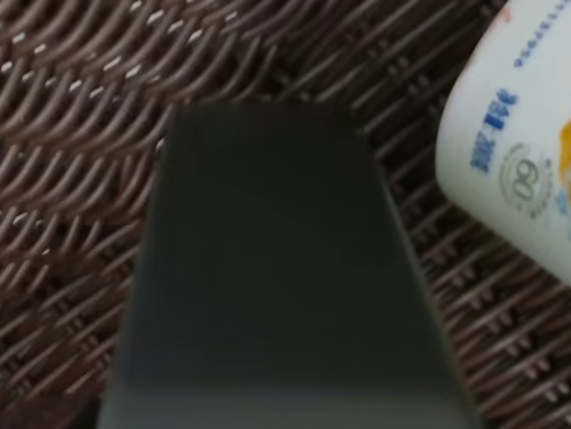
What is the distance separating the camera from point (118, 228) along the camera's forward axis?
9.98 inches

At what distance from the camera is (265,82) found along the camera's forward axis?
0.234 metres

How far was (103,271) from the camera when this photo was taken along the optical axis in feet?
0.840

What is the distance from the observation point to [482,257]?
0.725ft

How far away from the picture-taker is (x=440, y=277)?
0.737 feet

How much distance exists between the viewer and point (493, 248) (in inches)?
8.66

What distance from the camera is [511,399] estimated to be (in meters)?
0.222
